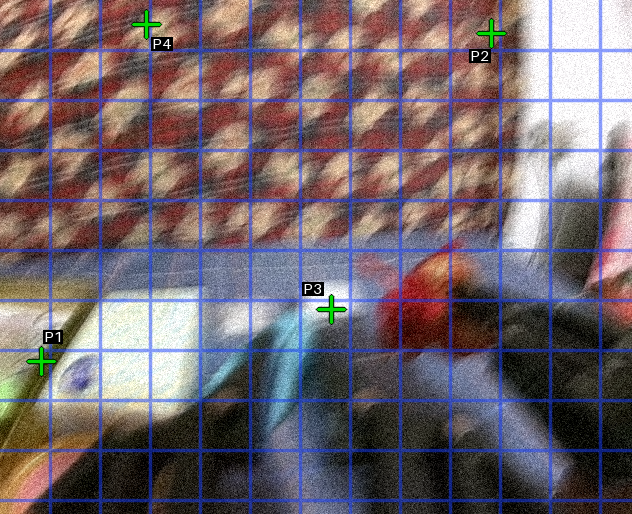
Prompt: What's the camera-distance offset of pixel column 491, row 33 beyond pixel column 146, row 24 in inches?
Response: 6.9 inches

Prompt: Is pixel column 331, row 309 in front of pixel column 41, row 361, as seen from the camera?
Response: no

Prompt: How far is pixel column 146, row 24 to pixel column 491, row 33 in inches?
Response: 25.9 inches

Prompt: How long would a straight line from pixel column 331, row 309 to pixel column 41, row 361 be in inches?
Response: 9.5 inches

